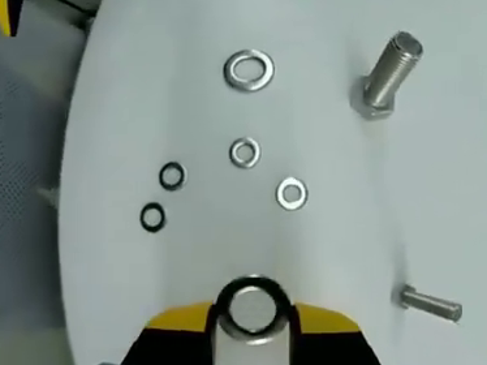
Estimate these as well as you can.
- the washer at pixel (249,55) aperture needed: 3.5 centimeters
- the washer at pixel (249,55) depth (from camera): 18.8 centimeters
